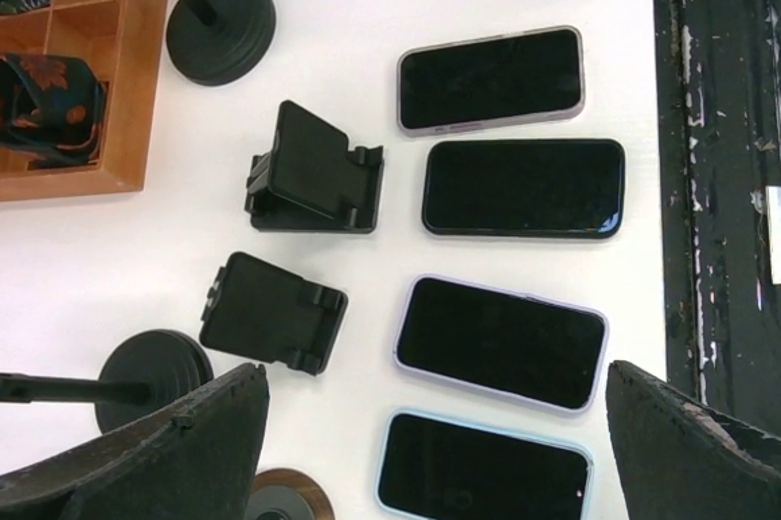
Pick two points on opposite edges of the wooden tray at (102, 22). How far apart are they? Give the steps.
Real size ≈ 18.2 cm
Edge pixels: (28, 14), (28, 198)
Size in pixels = 198 - 14 = 184 px
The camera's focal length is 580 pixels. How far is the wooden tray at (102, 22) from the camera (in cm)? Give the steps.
Depth = focal length * real size / size in pixels = 580 * 18.2 / 184 = 57.4 cm
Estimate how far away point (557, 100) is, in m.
0.446
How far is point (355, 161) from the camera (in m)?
0.462
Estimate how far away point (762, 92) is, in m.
0.414
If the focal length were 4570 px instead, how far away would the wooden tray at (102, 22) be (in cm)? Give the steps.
Depth = focal length * real size / size in pixels = 4570 * 18.2 / 184 = 452.0 cm
